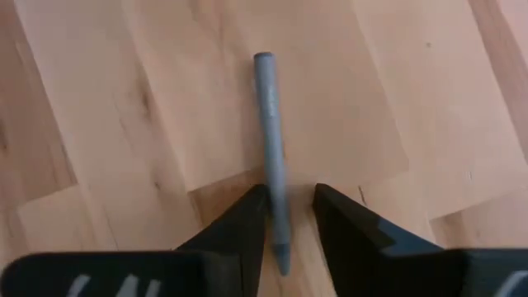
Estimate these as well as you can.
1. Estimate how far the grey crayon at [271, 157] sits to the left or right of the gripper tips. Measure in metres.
left by 0.010
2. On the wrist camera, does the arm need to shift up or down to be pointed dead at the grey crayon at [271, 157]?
up
